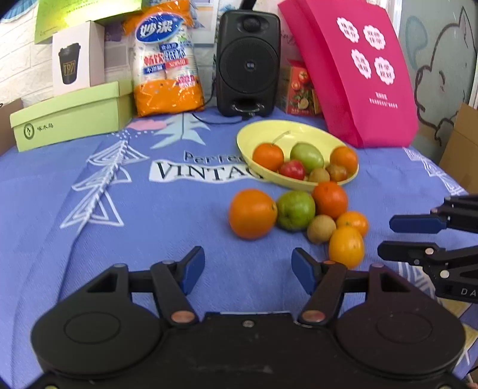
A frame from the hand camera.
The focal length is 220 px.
Query: The black speaker located at (248, 56) from the yellow bowl located at (257, 133), distance?
Result: approximately 6.5 inches
Query: The large orange located at (253, 211) or the pink bag located at (347, 42), which one's closer?
Result: the large orange
Query: What width must the gripper clear to close on the large orange located at (253, 211)?
Result: approximately 1.6 inches
Query: Which one's further back, the green fruit located at (296, 206) or the black speaker located at (248, 56)?
Result: the black speaker
Query: What's the depth of the yellow bowl located at (257, 133) in this frame?
Result: approximately 14.0 inches
